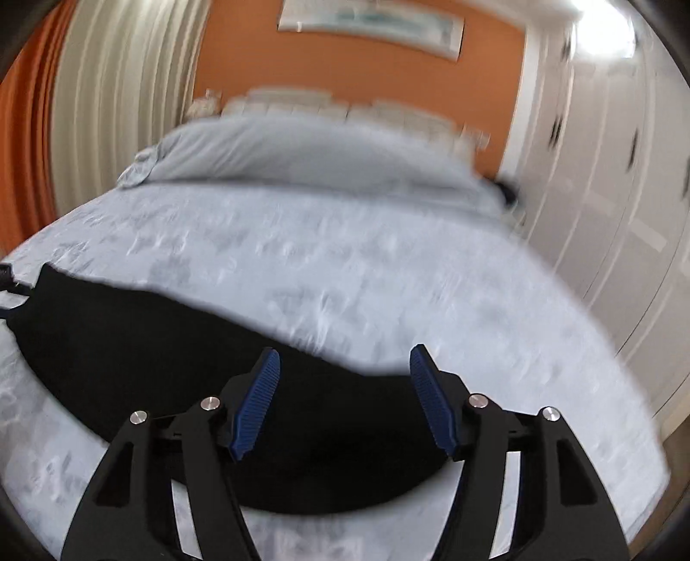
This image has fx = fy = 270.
depth at the spot at pixel (x=197, y=152) (cm): 78
range to the spot at pixel (x=236, y=348) (cm): 27
farther target (the spot at pixel (x=340, y=455), the spot at pixel (x=564, y=258)): spot at pixel (x=564, y=258)
3D distance between the spot at pixel (x=302, y=85) and the spot at pixel (x=500, y=83) (cm): 162
the spot at pixel (x=302, y=85) distance from lens (cm): 160
camera depth of the spot at pixel (x=500, y=83) (cm): 143
the spot at pixel (x=513, y=133) z-depth (cm): 165
